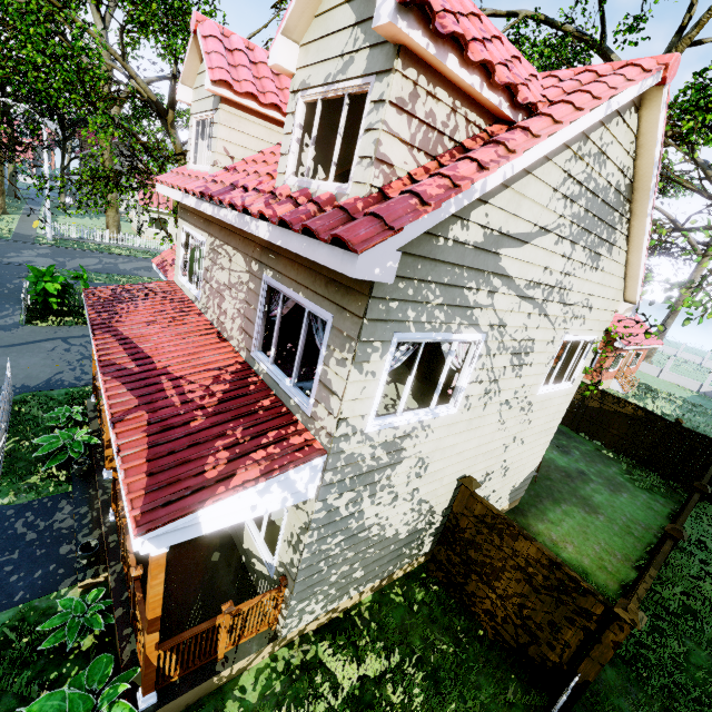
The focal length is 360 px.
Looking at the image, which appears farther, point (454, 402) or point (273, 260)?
point (454, 402)

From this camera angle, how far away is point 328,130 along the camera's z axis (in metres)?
5.22

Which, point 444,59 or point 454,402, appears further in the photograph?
point 454,402

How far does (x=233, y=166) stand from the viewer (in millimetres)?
7086

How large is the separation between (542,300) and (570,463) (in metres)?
10.8

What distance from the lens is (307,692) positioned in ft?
17.3

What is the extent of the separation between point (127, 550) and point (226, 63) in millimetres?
8637

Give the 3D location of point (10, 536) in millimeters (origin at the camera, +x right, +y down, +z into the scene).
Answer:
(-6212, 3251, 6402)

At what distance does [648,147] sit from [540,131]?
3.35 m

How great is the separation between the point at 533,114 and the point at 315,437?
468 centimetres

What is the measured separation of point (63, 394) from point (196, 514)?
9822mm

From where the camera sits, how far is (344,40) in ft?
12.7

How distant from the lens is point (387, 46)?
3389 mm

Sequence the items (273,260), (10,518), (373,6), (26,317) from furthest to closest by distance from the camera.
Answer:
(26,317) > (10,518) > (273,260) > (373,6)

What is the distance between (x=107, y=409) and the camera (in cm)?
478

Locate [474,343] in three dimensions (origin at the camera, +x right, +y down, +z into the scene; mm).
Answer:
(1814, -196, 5449)

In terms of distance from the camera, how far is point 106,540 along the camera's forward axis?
248 inches

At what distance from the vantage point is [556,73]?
5.50m

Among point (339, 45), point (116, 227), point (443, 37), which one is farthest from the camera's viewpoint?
point (116, 227)

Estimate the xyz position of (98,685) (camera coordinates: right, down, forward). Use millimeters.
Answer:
(-3205, 4104, 4430)

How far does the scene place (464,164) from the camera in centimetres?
363

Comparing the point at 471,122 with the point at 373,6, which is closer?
the point at 373,6

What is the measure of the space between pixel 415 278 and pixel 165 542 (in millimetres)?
3740
